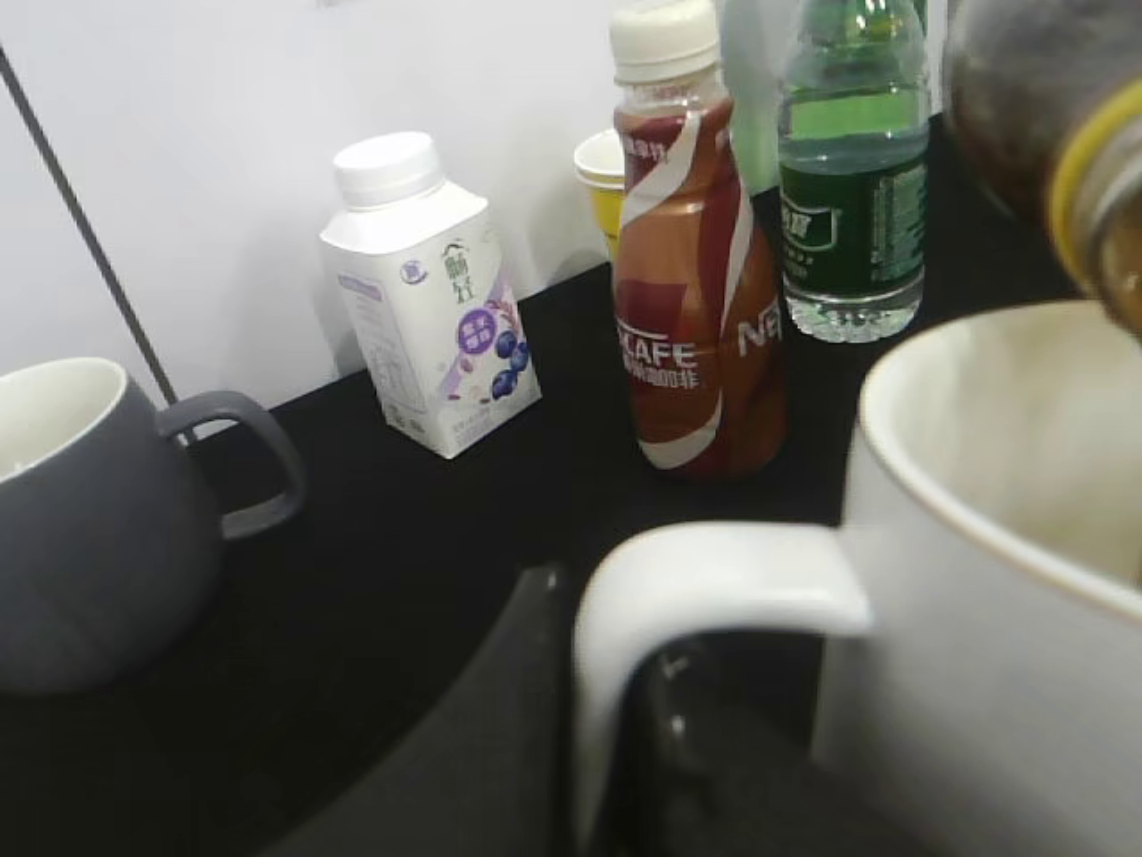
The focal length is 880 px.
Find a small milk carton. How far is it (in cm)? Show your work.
Location: (429, 295)
Opposite edges: (368, 140), (486, 435)
Size in pixels = sqrt((486 - 368)^2 + (435 - 140)^2) = 318 px
Physical size ≈ 12.4 cm
Distance from the camera = focal length * physical size / size in pixels = 880 * 12.4 / 318 = 34.3 cm
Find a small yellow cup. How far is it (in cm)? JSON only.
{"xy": [604, 170], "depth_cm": 39.0}
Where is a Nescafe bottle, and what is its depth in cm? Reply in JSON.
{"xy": [693, 268], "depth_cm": 27.9}
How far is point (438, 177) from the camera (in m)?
0.34
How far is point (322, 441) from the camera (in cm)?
38.4
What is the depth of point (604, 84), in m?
0.46
